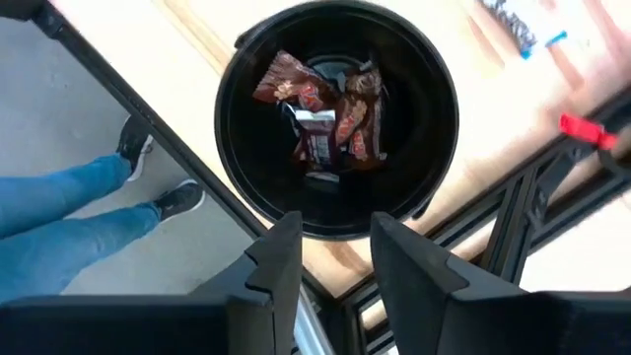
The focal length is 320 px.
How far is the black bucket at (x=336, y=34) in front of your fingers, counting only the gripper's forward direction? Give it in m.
around 0.152 m

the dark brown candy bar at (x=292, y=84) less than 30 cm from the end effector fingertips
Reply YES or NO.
YES

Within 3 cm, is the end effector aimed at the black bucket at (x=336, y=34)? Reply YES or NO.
NO

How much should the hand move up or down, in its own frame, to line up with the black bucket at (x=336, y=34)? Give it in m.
0.070 m up

